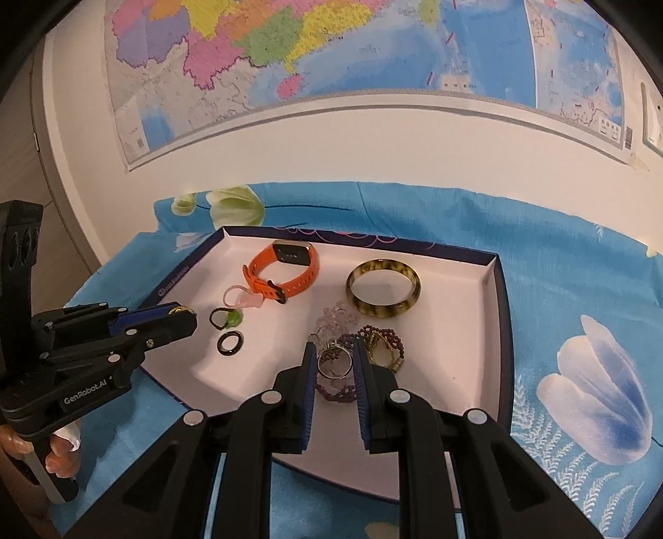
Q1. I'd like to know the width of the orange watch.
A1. About 2.6 in across.

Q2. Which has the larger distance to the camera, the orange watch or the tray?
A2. The orange watch lies farther out.

